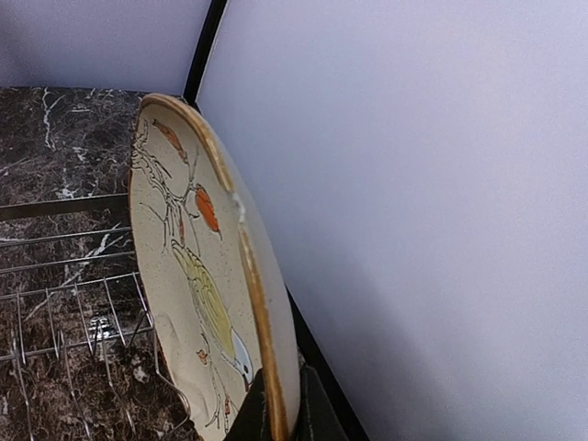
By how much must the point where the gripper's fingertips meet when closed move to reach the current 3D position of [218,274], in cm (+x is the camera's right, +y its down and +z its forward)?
(-2.8, -3.0, 3.4)

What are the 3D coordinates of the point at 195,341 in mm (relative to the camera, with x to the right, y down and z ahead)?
(-52, 70, 169)

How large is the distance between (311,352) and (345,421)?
91mm

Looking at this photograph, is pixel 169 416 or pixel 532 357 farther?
pixel 169 416

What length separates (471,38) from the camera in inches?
7.51

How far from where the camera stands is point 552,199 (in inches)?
6.03

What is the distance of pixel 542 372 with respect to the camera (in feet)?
0.489

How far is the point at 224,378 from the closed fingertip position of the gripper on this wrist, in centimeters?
6.8

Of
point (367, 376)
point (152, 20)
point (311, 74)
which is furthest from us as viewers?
point (152, 20)

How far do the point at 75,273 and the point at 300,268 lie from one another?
26.2 cm

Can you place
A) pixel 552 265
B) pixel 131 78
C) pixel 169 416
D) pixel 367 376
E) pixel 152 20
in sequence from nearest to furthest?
1. pixel 552 265
2. pixel 169 416
3. pixel 367 376
4. pixel 152 20
5. pixel 131 78

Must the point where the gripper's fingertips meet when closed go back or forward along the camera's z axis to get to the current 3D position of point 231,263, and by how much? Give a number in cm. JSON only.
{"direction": "forward", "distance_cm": 2.2}

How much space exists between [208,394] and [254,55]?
505mm

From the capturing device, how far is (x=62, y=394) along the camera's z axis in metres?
0.190

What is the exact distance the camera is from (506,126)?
178 mm

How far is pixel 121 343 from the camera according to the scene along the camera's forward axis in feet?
0.826

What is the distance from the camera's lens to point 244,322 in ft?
0.379

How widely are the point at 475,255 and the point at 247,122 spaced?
0.410 meters

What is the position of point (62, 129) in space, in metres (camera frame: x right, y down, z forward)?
(-0.395, -0.164, 0.446)

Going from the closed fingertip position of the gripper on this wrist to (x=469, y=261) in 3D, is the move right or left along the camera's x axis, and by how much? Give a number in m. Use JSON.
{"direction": "right", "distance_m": 0.138}

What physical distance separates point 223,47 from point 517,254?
668 mm

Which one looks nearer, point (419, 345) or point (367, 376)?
point (419, 345)

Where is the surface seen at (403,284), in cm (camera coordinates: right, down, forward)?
(10.3, 5.5, 25.8)

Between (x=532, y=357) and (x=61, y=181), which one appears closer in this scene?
(x=532, y=357)

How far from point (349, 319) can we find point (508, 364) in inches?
6.65

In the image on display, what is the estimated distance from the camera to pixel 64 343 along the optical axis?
0.224m

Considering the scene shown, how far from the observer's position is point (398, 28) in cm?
25.0
